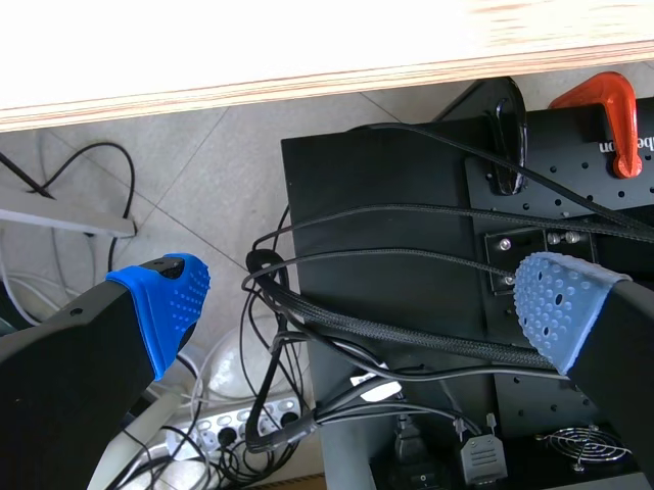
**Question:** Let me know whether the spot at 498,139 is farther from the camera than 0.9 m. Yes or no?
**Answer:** no

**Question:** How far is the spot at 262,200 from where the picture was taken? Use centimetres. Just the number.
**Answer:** 89.6

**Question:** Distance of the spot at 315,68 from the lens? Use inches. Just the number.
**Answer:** 4.9

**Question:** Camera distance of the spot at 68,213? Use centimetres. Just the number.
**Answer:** 64.5

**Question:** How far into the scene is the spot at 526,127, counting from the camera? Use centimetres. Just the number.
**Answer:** 33.0

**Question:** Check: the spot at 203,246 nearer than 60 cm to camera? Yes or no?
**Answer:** no

